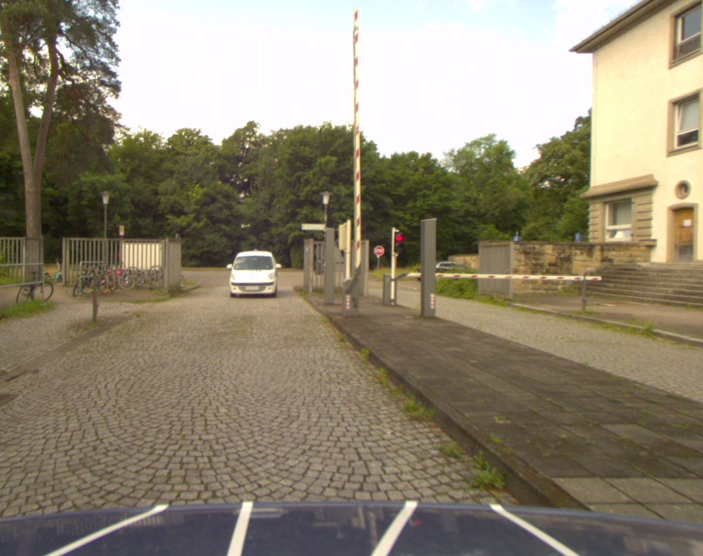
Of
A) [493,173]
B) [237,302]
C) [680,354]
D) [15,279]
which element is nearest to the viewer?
[680,354]

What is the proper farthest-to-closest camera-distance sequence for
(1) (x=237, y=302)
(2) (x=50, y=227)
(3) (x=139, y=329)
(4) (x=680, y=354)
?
1. (2) (x=50, y=227)
2. (1) (x=237, y=302)
3. (4) (x=680, y=354)
4. (3) (x=139, y=329)

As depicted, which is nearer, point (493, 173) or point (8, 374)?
point (8, 374)

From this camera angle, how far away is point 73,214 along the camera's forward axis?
4853 centimetres

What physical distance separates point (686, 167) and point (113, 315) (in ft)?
71.0

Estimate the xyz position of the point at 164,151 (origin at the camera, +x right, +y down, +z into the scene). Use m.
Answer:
(-25.56, -17.05, 61.05)

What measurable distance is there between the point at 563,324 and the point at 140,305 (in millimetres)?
12345

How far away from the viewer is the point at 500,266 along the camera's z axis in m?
20.3

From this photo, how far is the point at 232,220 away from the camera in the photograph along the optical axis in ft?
201

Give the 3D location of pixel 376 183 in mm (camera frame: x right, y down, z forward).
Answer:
(2375, -12330, 64737)

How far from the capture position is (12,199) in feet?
135

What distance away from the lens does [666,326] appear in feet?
46.0

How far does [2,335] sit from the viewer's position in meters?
8.59

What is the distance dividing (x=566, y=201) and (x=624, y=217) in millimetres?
25328

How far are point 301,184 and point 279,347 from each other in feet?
178

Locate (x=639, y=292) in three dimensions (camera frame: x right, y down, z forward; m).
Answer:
(9.52, 0.46, 19.38)

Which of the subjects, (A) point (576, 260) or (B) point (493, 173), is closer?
(A) point (576, 260)

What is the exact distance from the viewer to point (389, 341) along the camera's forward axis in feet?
28.5

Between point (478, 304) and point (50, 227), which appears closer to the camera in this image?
point (478, 304)

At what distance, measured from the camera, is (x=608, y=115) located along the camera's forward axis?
2568 cm

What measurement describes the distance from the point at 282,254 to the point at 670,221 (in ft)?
152

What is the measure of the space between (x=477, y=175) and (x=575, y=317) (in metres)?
70.6

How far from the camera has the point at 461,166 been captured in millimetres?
84125
